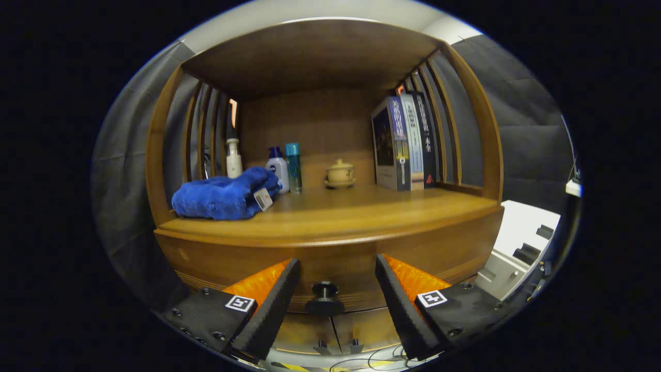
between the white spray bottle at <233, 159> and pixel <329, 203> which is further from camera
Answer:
the white spray bottle at <233, 159>
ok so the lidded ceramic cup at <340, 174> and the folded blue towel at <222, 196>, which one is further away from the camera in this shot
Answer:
the lidded ceramic cup
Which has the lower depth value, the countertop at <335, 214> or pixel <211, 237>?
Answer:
pixel <211, 237>
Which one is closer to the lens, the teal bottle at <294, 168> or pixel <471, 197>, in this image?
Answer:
pixel <471, 197>
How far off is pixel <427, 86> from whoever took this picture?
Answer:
about 29.0 centimetres
